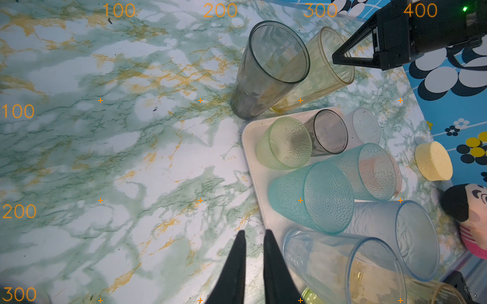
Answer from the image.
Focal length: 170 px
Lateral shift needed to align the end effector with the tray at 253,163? 0.2 cm right
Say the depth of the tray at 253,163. Approx. 30.1 cm
